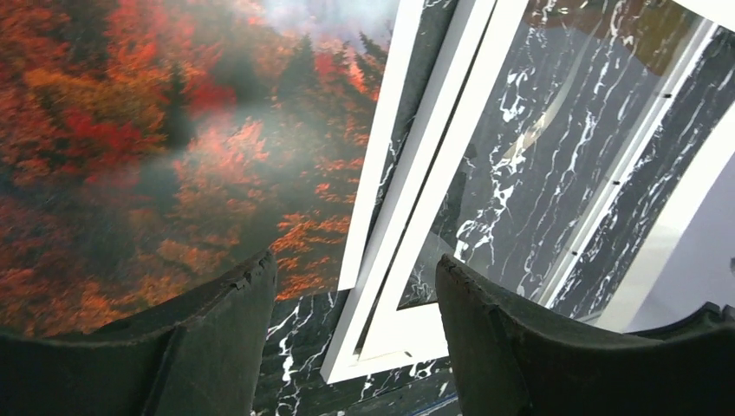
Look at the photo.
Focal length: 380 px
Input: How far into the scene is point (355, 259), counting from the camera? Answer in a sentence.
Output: Point (355, 259) is at a depth of 29 cm.
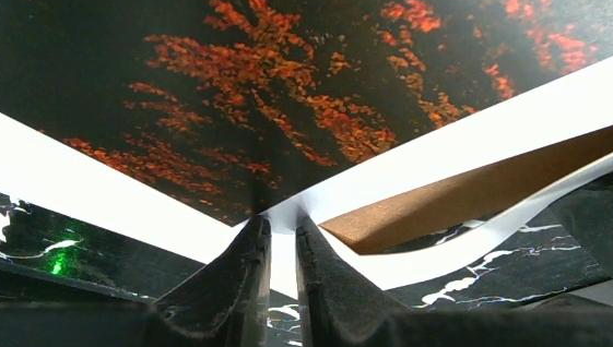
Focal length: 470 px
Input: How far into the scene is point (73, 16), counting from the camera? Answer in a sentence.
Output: Point (73, 16) is at a depth of 9 cm.
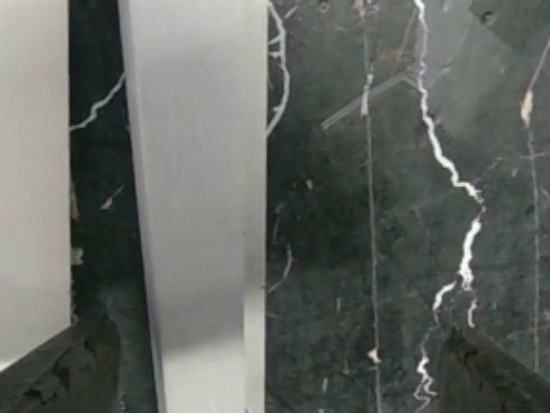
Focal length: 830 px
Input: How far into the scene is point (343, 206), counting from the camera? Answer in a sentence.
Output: Point (343, 206) is at a depth of 16 cm.
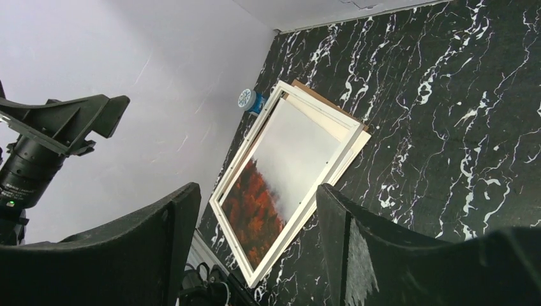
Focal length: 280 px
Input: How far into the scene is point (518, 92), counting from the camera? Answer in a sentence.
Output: Point (518, 92) is at a depth of 38 cm.
